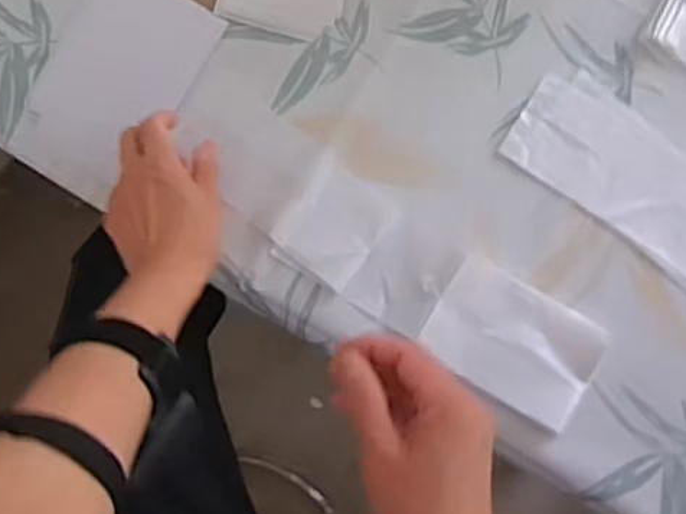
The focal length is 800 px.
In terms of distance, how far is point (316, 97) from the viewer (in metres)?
0.600

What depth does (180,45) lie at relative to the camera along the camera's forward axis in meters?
0.591

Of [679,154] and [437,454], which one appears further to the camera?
[679,154]

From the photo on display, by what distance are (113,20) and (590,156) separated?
0.372 m

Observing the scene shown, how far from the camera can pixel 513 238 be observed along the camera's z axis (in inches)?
23.75

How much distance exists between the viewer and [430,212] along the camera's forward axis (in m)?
0.598

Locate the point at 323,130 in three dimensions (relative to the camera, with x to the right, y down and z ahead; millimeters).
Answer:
(-15, -95, 599)

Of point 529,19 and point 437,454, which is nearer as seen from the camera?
point 437,454

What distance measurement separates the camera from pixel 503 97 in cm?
61.4

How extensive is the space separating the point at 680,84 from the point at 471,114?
0.158m

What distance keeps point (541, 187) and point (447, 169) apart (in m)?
0.071

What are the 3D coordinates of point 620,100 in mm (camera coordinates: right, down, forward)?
(207, -119, 621)

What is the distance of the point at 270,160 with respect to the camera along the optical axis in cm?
59.5

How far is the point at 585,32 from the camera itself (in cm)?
62.0

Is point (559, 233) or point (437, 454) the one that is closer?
point (437, 454)

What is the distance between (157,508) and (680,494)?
0.368 metres

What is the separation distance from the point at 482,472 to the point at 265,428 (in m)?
0.614

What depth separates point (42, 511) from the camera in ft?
1.114

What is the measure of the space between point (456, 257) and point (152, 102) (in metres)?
0.251

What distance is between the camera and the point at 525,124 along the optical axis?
0.613 metres

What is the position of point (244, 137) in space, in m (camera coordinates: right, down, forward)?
(-0.074, -0.089, 0.592)
